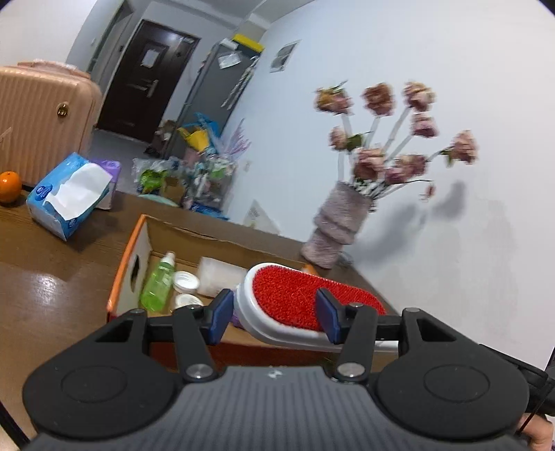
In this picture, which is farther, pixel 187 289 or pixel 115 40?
pixel 115 40

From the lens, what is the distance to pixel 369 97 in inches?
18.45

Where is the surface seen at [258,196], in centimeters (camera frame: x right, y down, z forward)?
(-11.9, -22.9, 168.6)

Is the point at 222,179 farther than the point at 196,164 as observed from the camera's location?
No

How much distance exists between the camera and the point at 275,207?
4.874 feet

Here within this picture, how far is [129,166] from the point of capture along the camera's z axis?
111.58 inches

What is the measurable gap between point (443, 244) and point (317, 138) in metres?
0.883

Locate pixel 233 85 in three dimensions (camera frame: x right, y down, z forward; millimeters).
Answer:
(-502, -1697, 2646)

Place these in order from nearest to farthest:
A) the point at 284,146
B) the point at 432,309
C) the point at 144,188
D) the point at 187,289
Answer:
the point at 187,289 < the point at 432,309 < the point at 284,146 < the point at 144,188

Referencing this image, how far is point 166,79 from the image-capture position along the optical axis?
360.7 centimetres

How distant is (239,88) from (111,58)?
2.336 m

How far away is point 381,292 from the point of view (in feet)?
2.510

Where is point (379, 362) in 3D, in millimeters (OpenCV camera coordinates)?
(198, 253, 426)

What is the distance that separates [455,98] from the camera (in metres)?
0.634

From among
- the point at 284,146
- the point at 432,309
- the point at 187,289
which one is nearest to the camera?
the point at 187,289

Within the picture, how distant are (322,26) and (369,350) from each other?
2232 mm

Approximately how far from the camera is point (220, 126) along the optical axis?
284.1 cm

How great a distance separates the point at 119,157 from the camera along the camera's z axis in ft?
9.665

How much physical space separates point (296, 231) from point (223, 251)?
2.776 feet

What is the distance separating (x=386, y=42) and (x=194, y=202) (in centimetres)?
181.6

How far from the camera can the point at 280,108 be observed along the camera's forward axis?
1745 mm

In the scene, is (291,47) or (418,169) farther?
(291,47)

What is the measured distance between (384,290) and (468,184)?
419mm
